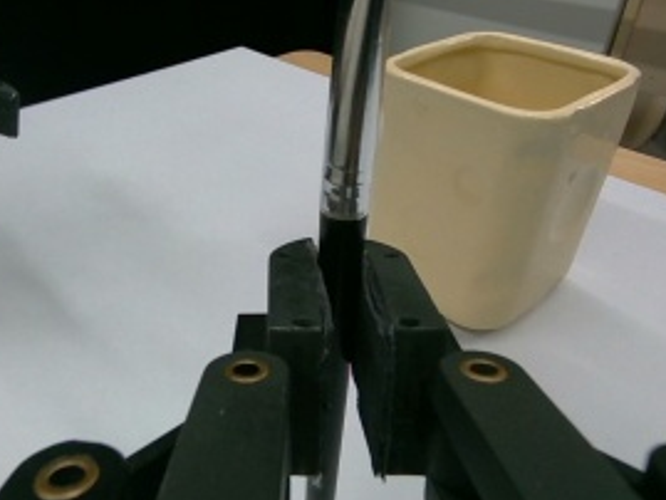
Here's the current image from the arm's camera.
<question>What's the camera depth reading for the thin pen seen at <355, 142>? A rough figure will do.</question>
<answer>It's roughly 86 mm from the lens.</answer>
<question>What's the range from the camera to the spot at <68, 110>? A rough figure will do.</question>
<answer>456 mm, roughly.</answer>
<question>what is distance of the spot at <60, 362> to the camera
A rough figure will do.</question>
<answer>230 mm or so.</answer>
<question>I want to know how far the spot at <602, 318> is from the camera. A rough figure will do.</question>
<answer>265 mm from the camera.</answer>
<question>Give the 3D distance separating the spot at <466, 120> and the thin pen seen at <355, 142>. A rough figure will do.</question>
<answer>I get 124 mm.</answer>
